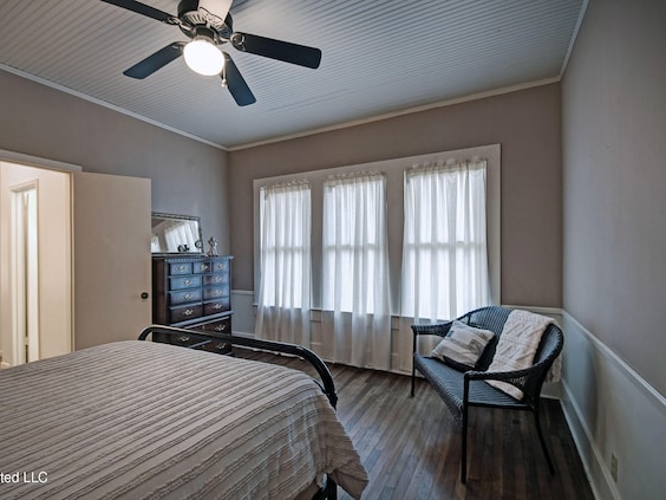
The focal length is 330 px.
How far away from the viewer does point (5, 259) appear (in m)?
3.61

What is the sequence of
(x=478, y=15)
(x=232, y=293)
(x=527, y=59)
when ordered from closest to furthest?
(x=478, y=15)
(x=527, y=59)
(x=232, y=293)

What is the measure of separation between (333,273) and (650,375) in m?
2.95

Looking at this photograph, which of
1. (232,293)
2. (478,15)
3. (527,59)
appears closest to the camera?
(478,15)

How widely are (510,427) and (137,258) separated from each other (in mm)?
3696

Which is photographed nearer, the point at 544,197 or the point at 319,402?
the point at 319,402

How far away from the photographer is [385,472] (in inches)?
79.2

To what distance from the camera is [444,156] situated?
342 cm

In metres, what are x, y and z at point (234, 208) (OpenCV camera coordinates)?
(-1.46, -0.61, 4.77)

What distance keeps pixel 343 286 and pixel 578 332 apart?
2238 millimetres

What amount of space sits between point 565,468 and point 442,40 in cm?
298

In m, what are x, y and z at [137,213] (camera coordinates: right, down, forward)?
(-2.04, -0.38, 3.34)

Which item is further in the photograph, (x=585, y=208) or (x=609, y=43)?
(x=585, y=208)

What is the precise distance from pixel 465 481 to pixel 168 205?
13.0ft

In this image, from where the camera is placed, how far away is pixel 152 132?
12.5 feet

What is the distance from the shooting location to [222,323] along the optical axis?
3964mm

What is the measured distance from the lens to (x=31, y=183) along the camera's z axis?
3362mm

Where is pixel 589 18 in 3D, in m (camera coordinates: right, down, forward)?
(1.56, -1.41, 2.04)

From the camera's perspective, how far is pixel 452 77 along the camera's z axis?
299 cm

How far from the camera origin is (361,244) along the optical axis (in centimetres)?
377

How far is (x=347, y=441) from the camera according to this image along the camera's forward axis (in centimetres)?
148

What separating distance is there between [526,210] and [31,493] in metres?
3.59

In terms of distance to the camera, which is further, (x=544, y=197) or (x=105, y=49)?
(x=544, y=197)
